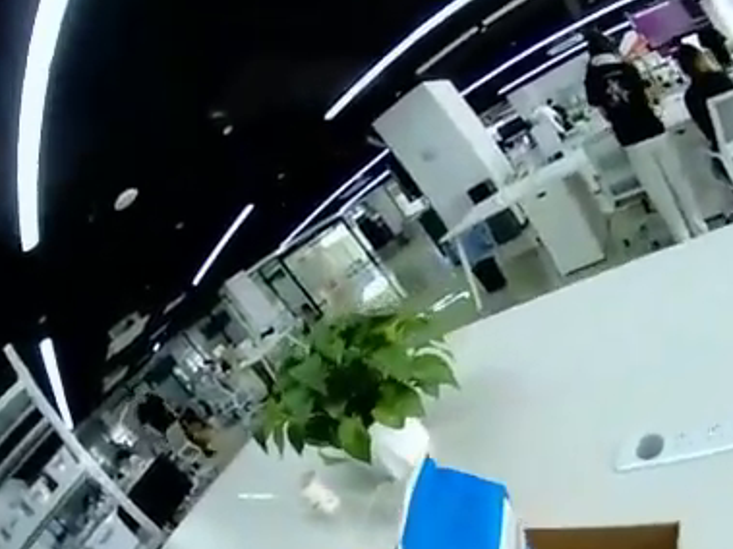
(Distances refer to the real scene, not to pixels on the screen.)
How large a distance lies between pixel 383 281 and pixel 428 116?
8.357 feet

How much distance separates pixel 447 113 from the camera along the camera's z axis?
524.7 centimetres

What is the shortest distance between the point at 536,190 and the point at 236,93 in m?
2.606

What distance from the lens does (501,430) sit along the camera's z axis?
0.619 meters

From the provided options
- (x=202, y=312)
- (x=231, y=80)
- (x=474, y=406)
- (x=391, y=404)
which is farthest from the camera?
(x=202, y=312)

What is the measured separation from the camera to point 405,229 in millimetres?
6383

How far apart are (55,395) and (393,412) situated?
555.4 cm

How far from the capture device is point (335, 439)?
651mm

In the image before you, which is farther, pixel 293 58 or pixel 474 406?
pixel 293 58

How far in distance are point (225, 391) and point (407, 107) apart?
5.002 m

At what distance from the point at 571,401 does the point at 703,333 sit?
0.248 meters

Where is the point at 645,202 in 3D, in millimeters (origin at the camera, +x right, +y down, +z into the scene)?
(1995, -654, 2480)

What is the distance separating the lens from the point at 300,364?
68.4 centimetres

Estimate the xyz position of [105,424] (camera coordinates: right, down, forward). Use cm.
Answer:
(-405.7, 200.3, 500.2)

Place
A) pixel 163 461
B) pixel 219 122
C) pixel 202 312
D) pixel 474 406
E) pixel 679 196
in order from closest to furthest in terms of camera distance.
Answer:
pixel 474 406, pixel 679 196, pixel 163 461, pixel 219 122, pixel 202 312

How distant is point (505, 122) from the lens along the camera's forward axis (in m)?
6.146

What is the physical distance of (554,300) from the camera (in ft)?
3.093

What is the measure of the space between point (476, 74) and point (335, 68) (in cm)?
321.5

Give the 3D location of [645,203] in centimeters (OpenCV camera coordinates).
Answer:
(204.2, -65.4, 253.9)

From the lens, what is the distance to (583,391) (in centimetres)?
56.1

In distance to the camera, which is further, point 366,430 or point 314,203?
point 314,203

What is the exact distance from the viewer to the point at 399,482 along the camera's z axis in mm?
673

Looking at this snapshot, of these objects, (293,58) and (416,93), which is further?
(416,93)
